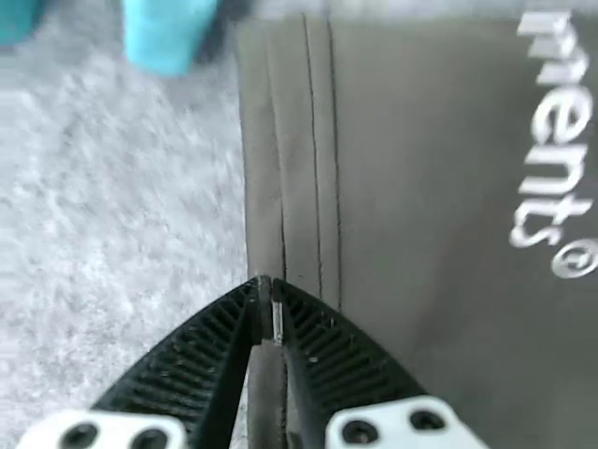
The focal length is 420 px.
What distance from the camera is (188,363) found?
0.299ft

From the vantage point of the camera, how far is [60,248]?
14.2cm

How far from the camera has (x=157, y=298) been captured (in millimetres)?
145

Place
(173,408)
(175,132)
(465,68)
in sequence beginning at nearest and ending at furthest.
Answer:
(173,408)
(465,68)
(175,132)

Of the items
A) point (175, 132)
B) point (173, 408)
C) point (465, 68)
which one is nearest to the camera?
point (173, 408)

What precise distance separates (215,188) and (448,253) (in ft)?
0.249

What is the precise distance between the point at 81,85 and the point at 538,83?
0.443 feet

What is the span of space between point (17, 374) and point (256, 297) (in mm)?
97

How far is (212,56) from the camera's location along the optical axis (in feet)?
0.439

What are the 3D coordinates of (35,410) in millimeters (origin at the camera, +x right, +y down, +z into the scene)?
(-89, 67, 150)

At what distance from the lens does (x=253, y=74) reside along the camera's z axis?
0.119 metres

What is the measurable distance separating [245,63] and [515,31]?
7.3 centimetres

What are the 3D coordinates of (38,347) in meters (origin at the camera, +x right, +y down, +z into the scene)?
(-0.086, 0.044, 0.147)

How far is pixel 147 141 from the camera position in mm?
137

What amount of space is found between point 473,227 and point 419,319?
0.033m

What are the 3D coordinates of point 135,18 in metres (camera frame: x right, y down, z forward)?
(-0.038, -0.051, 0.108)

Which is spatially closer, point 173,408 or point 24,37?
point 173,408

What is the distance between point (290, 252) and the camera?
0.430ft

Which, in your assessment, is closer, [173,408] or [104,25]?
[173,408]

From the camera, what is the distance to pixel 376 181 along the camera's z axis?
0.409 ft

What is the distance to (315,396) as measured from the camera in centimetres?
8.2

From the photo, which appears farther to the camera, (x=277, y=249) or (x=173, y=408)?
(x=277, y=249)

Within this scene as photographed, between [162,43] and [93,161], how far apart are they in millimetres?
48
